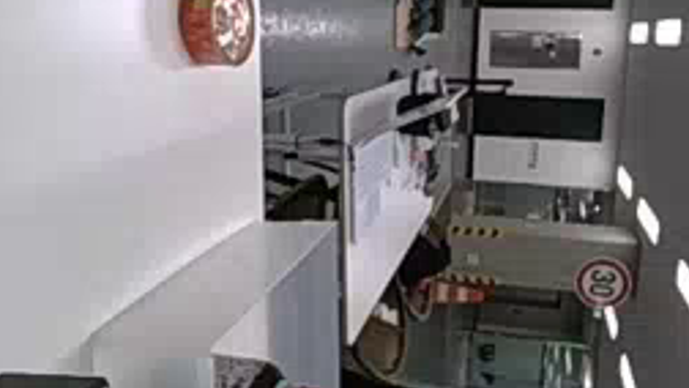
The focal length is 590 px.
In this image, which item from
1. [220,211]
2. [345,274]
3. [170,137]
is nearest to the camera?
[170,137]

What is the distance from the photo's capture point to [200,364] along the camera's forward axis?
0.38 metres

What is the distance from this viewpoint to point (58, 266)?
0.38 metres

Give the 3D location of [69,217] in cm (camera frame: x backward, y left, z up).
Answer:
(-38.5, 17.0, -1.4)

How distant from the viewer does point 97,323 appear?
0.42 m

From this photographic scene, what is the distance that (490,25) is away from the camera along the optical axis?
747.1 cm

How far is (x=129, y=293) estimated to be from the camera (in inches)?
17.84

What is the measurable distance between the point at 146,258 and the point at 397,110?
1.28 meters

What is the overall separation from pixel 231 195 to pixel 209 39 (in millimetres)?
173

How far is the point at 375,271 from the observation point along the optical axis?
1634 millimetres

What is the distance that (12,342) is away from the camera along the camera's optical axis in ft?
1.16

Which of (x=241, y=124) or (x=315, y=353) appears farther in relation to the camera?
(x=315, y=353)

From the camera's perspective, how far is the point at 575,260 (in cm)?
787.2

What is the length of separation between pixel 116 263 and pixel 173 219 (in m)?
0.07

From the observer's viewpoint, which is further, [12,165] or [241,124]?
[241,124]

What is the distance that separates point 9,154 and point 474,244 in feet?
26.63

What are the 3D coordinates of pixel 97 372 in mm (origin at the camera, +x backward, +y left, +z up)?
(-417, 164, -119)

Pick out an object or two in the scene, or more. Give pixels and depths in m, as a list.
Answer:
- bin (211,296): 0.458 m
